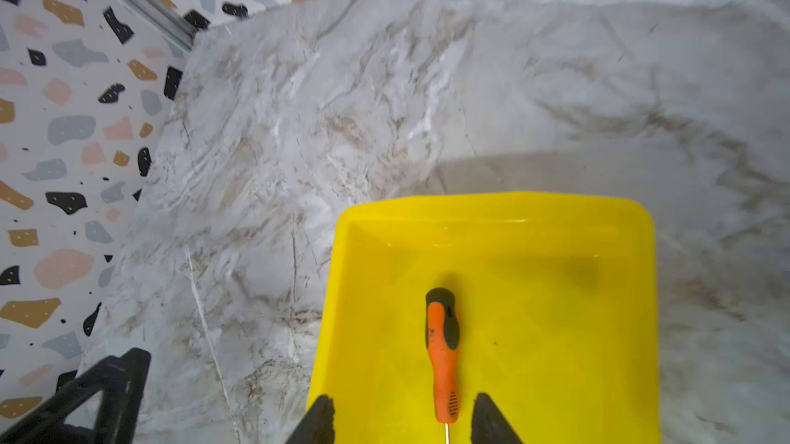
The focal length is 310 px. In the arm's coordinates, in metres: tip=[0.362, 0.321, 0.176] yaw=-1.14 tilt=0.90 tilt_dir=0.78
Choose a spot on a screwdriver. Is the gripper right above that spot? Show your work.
Screwdriver: at (441, 322)
Spot straight below the gripper: (486, 385)
Error right in the image ≈ -0.024 m
Error up in the image ≈ 0.039 m
Image right, in the arm's axes = (cos(yaw), sin(yaw)) = (cos(-1.14), sin(-1.14)) = (0.418, -0.909)
Image up, in the arm's axes = (-sin(yaw), cos(yaw)) = (0.909, 0.418)
Move = error right × image right + error up × image up = -0.024 × (0.418, -0.909) + 0.039 × (0.909, 0.418) = (0.025, 0.038) m
Target = tip + move = (0.362, 0.321) + (0.025, 0.038) = (0.387, 0.359) m
Distance to move = √(0.025² + 0.038²) = 0.045 m
Lined up (within 0.02 m)? 0.045 ≥ 0.02, so no
